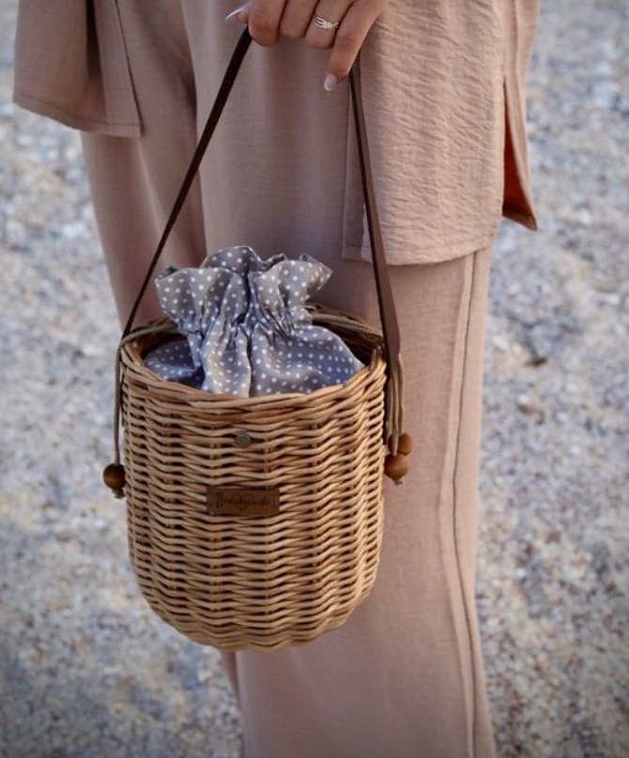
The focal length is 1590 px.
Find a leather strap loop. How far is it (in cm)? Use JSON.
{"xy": [370, 212], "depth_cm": 116.9}
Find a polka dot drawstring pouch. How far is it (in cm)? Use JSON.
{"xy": [248, 326], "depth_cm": 123.8}
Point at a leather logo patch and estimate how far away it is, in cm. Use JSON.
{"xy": [242, 502], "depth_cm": 116.0}
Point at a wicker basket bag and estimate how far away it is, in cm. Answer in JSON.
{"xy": [258, 473], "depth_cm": 115.2}
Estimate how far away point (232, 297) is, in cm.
123.5
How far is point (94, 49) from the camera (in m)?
1.378
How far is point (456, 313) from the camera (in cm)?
128.2
